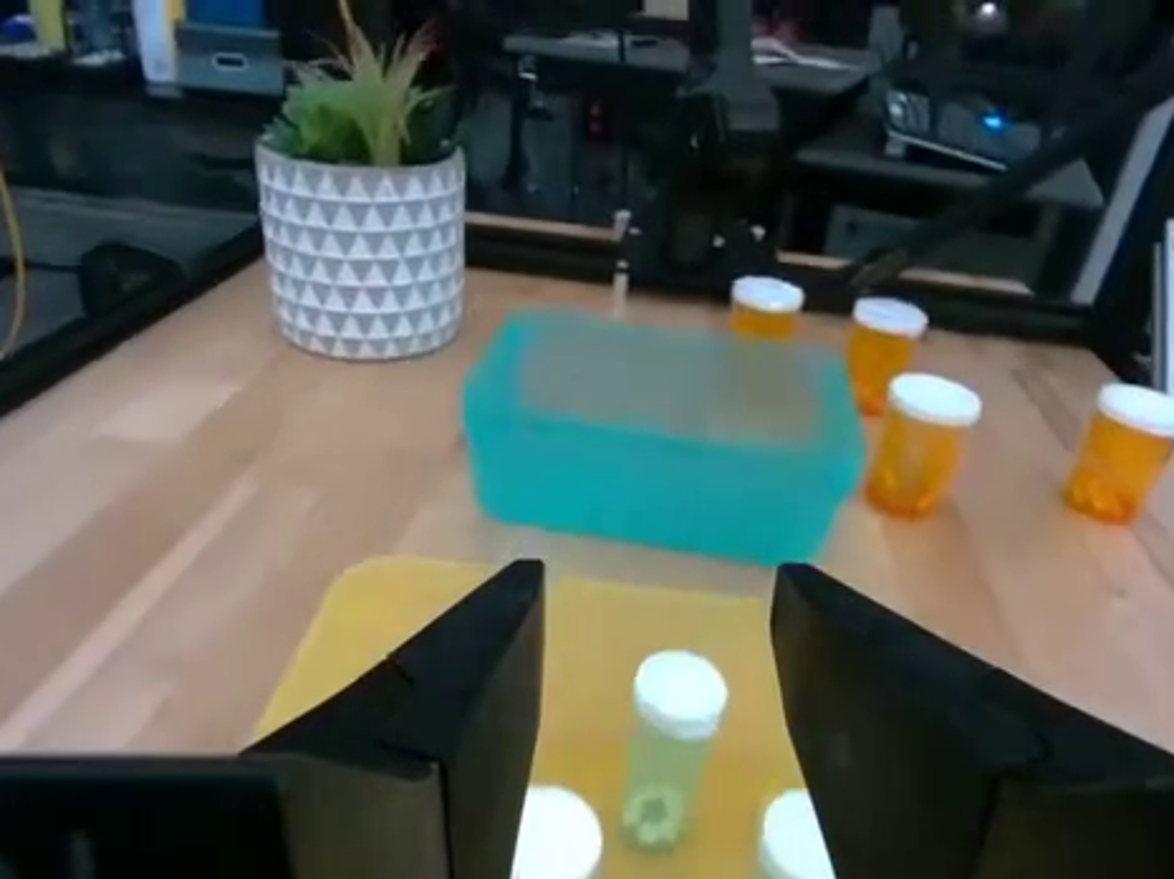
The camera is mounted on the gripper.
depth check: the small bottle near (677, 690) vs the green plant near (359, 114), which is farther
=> green plant
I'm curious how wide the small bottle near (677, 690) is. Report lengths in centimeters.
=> 2.2
